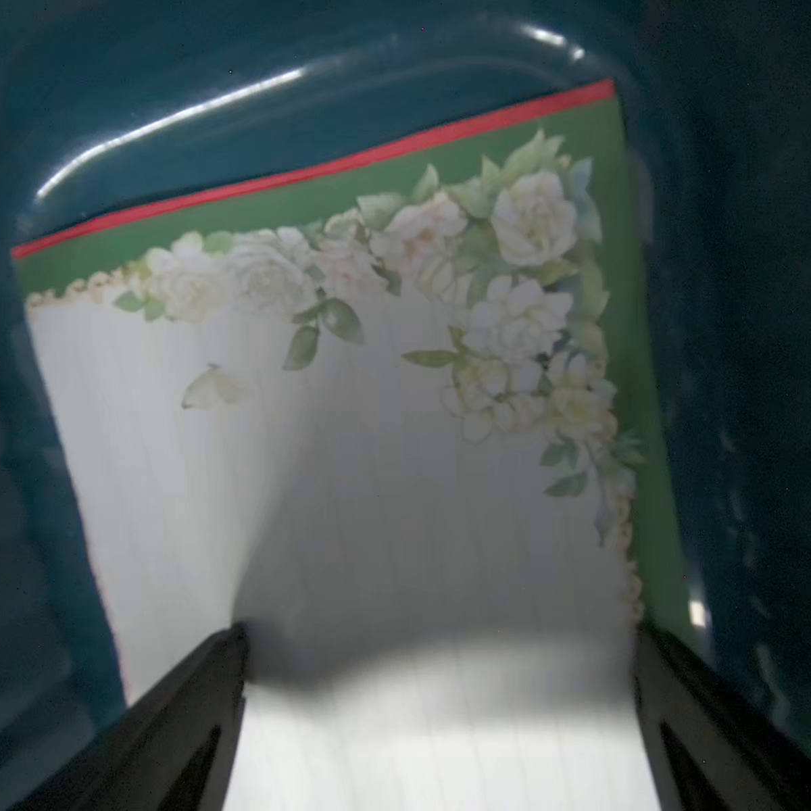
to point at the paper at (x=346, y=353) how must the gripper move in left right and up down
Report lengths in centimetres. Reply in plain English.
I'd say 2.0 cm to the left and 5.5 cm up.
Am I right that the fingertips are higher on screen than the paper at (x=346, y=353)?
No.
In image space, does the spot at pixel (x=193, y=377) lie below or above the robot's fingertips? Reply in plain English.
In the picture, the spot at pixel (x=193, y=377) is above the robot's fingertips.
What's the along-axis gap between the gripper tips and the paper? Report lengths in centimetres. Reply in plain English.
2.1 cm in the pointing direction.
